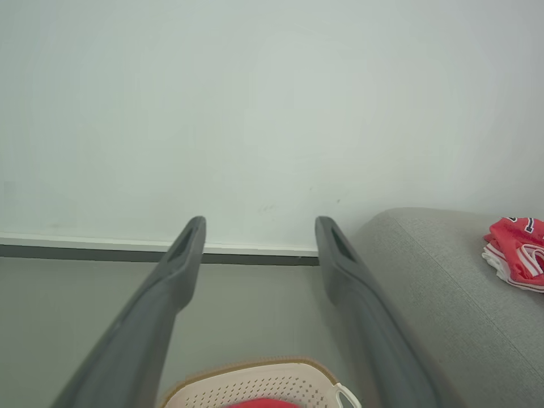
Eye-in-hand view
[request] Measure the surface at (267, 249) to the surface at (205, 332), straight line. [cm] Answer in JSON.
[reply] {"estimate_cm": 26.9}
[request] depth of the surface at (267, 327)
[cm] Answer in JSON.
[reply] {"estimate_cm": 65.4}
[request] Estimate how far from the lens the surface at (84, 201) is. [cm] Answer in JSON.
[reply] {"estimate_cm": 56.0}
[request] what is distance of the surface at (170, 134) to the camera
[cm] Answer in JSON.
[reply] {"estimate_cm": 52.8}
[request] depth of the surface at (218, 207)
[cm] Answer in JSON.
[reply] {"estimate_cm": 66.0}
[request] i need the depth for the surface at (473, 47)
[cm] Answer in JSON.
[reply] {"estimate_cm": 59.0}
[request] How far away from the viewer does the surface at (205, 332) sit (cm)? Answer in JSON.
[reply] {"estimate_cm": 59.8}
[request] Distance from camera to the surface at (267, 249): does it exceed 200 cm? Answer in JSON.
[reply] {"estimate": false}
